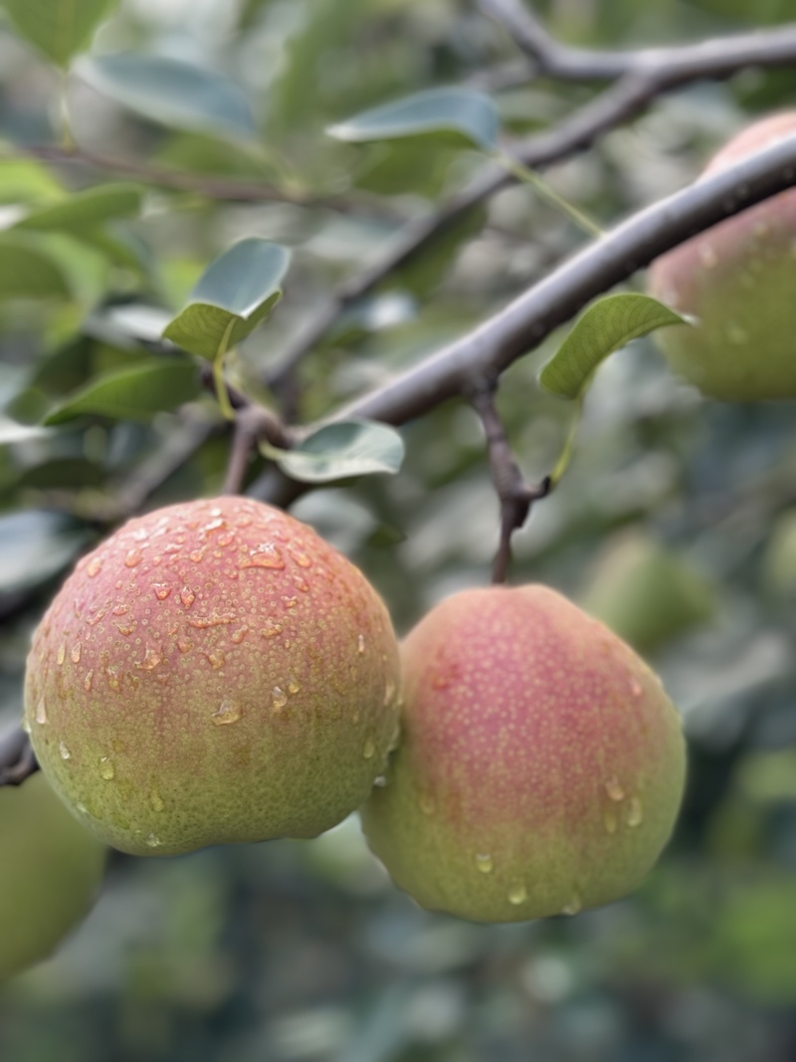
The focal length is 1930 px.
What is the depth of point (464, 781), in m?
0.41
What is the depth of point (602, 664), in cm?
41.8
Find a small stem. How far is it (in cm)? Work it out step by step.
Position in the image: (546, 192)
Endpoints: (496, 152), (602, 235)
Size in the image = √((602 - 496)² + (235 - 152)²) = 135 px
Actual size ≈ 3.4 cm
Distance from the camera = focal length · actual size / size in the image = 1930 · 3.4 / 135 = 48.6 cm
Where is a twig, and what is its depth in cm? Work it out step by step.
Position in the image: (188, 179)
Endpoints: (19, 147), (382, 211)
Size in the image = √((382 - 19)² + (211 - 147)²) = 369 px
Actual size ≈ 11.5 cm
Distance from the camera = focal length · actual size / size in the image = 1930 · 11.5 / 369 = 60.1 cm
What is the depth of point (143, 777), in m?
0.38
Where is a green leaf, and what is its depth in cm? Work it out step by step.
Position in the image: (172, 94)
Endpoints: (81, 64), (253, 121)
Size in the image = √((253 - 81)² + (121 - 64)²) = 181 px
Actual size ≈ 5.5 cm
Distance from the camera = focal length · actual size / size in the image = 1930 · 5.5 / 181 = 58.6 cm
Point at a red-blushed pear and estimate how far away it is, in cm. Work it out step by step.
Position in the image: (213, 682)
Endpoints: (32, 727), (392, 634)
Size in the image = √((392 - 32)² + (727 - 634)²) = 372 px
Actual size ≈ 7.5 cm
Distance from the camera = focal length · actual size / size in the image = 1930 · 7.5 / 372 = 38.9 cm
